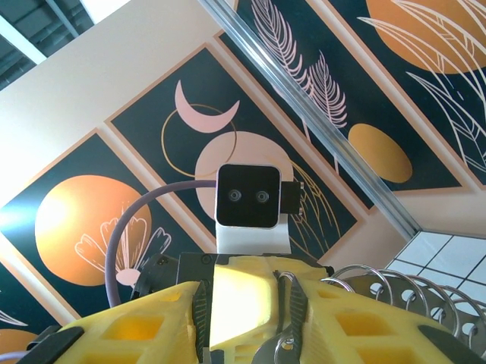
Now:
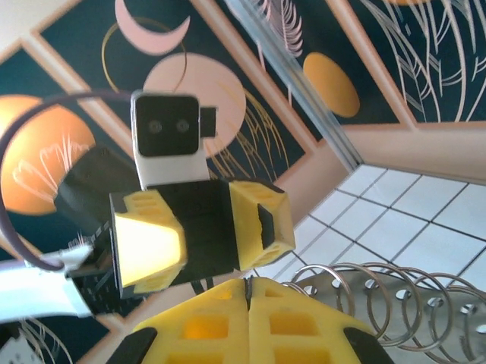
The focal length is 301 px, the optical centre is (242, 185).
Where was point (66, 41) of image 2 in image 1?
[132, 127]
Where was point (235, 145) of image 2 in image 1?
hidden
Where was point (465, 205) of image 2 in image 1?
out of view
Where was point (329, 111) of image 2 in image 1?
[378, 178]
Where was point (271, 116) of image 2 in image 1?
[319, 185]
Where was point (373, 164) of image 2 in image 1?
[434, 230]
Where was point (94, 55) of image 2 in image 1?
[155, 137]
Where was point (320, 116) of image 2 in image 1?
[369, 183]
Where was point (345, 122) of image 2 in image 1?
[397, 188]
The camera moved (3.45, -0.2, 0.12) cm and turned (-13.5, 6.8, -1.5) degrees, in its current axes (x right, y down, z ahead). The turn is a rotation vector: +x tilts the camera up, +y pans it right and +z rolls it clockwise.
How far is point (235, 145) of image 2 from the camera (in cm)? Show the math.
In image 1: hidden, so can't triangulate
Depth ~ 78.0 cm
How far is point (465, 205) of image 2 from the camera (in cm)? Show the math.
In image 1: out of view, so can't triangulate
Depth ~ 48.8 cm
